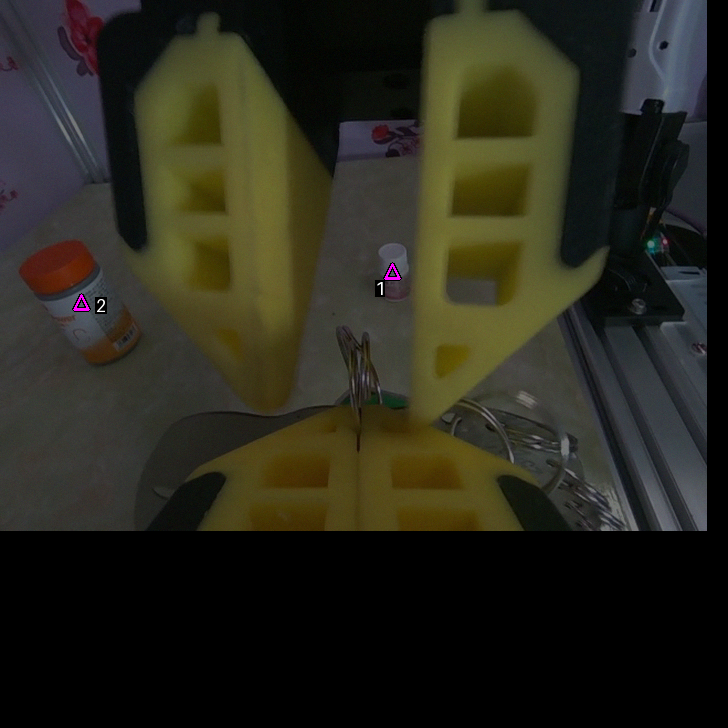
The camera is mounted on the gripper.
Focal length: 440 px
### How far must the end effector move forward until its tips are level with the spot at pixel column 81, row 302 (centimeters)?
Close to 22.6 cm.

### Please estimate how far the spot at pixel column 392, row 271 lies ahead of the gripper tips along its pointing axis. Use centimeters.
27.4 cm ahead.

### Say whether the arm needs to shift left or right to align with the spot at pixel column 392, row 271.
right

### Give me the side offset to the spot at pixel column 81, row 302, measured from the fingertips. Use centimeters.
About 23.4 cm left, I think.

